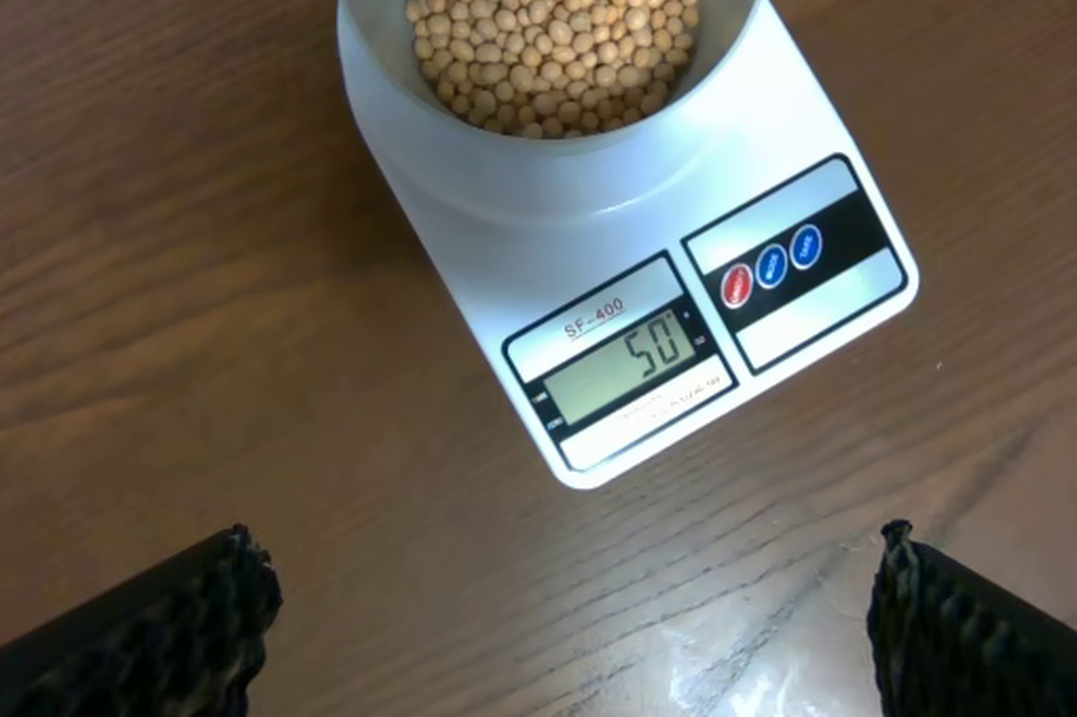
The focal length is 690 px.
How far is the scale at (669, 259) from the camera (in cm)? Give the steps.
Actual size ≈ 15.1 cm
Edge pixels: (437, 265), (804, 60)
Apparent size = √((804 - 437)² + (265 - 60)²) = 420 px
Distance from the camera = focal length × actual size / apparent size = 690 × 15.1 / 420 = 24.8 cm
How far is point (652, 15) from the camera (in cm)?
22.0
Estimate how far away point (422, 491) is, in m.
0.26
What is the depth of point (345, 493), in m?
0.26
